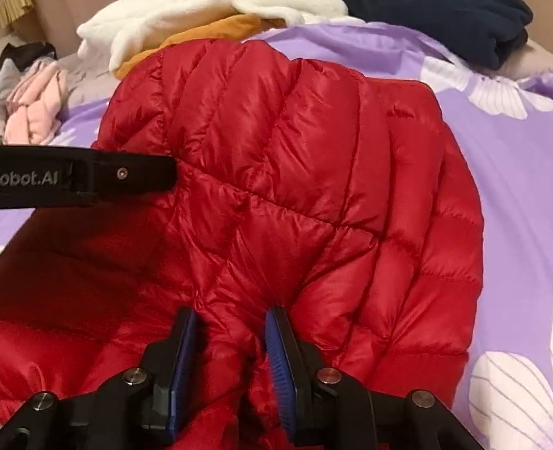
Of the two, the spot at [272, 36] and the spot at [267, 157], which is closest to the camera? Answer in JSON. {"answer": "spot at [267, 157]"}
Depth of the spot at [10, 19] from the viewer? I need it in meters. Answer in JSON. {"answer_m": 0.943}
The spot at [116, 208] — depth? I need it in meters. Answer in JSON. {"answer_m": 0.125}
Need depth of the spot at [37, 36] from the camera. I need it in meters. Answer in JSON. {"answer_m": 1.160}
